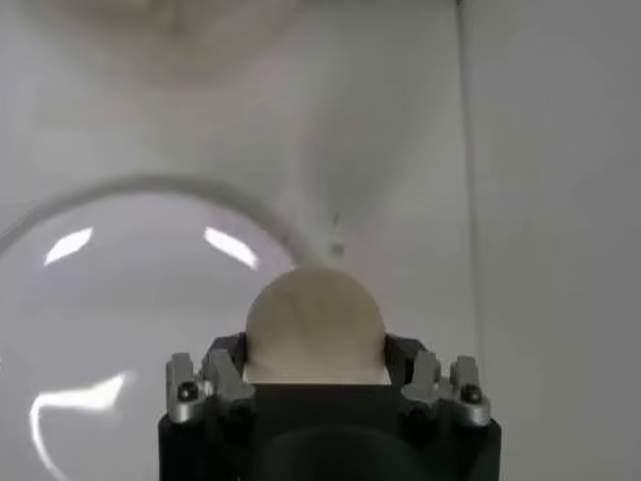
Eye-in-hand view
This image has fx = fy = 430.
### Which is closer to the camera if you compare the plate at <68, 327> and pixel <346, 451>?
Pixel <346, 451>.

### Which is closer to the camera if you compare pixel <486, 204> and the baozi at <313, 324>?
The baozi at <313, 324>.

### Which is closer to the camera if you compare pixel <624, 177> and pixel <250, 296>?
Pixel <624, 177>.

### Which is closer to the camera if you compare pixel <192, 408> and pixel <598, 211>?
Pixel <192, 408>.

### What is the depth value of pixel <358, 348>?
21.6 centimeters.

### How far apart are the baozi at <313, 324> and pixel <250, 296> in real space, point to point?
16.9 centimeters.

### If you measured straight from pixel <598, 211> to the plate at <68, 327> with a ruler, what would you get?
42.5 centimeters.

